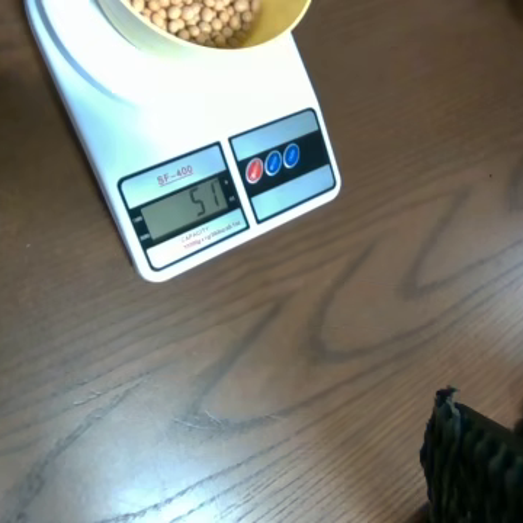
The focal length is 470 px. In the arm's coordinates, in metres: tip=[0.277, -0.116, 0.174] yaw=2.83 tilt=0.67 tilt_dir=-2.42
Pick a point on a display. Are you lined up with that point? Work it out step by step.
Display: pixel (196, 202)
Spot straight below the gripper: (83, 351)
Offset right in the picture ≈ 0.058 m
Offset up in the picture ≈ 0.087 m
Picture right, in the arm's axes = (cos(yaw), sin(yaw)) = (cos(2.83), sin(2.83)) = (-0.952, 0.307)
Picture up, in the arm's axes = (-sin(yaw), cos(yaw)) = (-0.307, -0.952)
Move = offset right × picture right + offset up × picture up = 0.058 × (-0.952, 0.307) + 0.087 × (-0.307, -0.952) = (-0.082, -0.065) m
New position = tip + move = (0.277, -0.116) + (-0.082, -0.065) = (0.195, -0.181) m
Length of the move = √((-0.082)² + (-0.065)²) = 0.105 m
Lined up (within 0.02 m)? 0.105 ≥ 0.02, so no
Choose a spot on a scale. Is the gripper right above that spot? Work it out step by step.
Scale: pixel (202, 135)
Spot straight below the gripper: (83, 351)
Offset right in the picture ≈ 0.059 m
Offset up in the picture ≈ 0.125 m
Picture right, in the arm's axes = (cos(yaw), sin(yaw)) = (cos(2.83), sin(2.83)) = (-0.952, 0.307)
Picture up, in the arm's axes = (-sin(yaw), cos(yaw)) = (-0.307, -0.952)
Move = offset right × picture right + offset up × picture up = 0.059 × (-0.952, 0.307) + 0.125 × (-0.307, -0.952) = (-0.095, -0.101) m
New position = tip + move = (0.277, -0.116) + (-0.095, -0.101) = (0.182, -0.217) m
Length of the move = √((-0.095)² + (-0.101)²) = 0.139 m
Lined up (within 0.02 m)? 0.139 ≥ 0.02, so no
